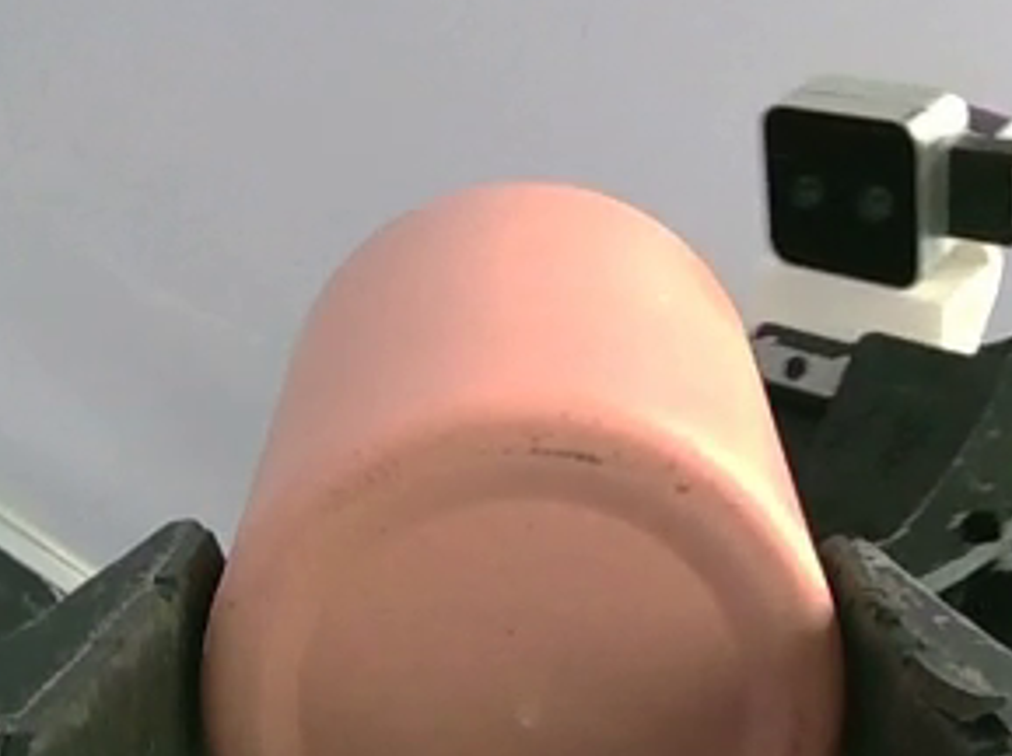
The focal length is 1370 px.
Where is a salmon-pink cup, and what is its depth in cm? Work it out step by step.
Pixel: (527, 659)
Endpoints: (203, 694), (796, 505)
Size in pixels = √((796 - 203)² + (694 - 505)²) = 622 px
Actual size ≈ 5.8 cm
Distance from the camera = focal length · actual size / size in pixels = 1370 · 5.8 / 622 = 12.8 cm
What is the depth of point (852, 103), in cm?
30.2
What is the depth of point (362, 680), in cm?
12.5
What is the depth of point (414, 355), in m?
0.13
